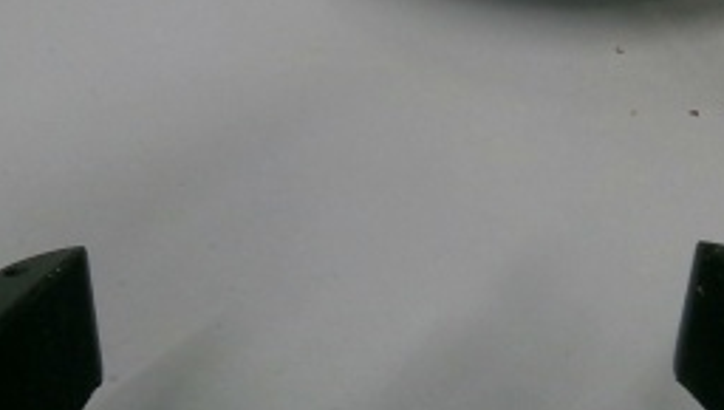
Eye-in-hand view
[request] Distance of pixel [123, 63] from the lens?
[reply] The camera is 0.159 metres from pixel [123, 63].
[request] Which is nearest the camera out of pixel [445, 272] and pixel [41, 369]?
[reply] Should be pixel [41, 369].
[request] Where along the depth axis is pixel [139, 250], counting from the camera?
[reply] 0.129 metres or so.
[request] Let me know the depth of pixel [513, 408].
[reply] It's about 0.118 metres away.
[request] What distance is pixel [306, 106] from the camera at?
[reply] Roughly 0.156 metres.
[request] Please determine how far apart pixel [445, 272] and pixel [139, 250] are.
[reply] I get 0.066 metres.
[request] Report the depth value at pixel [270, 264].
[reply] Close to 0.131 metres.
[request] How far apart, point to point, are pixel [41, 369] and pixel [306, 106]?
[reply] Estimated: 0.098 metres.
